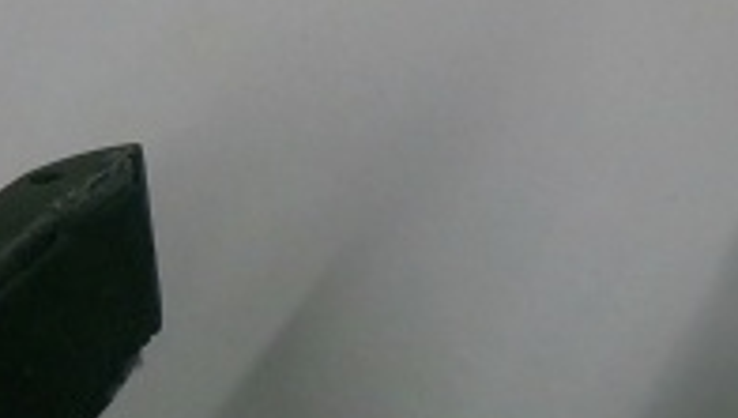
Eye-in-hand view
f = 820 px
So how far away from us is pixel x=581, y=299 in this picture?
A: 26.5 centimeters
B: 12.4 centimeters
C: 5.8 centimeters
B
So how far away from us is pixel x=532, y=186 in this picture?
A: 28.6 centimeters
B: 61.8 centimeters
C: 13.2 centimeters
C
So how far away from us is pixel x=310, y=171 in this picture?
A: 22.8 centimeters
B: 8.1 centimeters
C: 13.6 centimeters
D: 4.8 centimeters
C
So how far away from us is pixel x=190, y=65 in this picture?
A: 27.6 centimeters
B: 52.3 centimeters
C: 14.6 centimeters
C
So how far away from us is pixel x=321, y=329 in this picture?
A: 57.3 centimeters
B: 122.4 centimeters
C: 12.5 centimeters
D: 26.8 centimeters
C
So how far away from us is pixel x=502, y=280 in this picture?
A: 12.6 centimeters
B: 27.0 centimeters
A
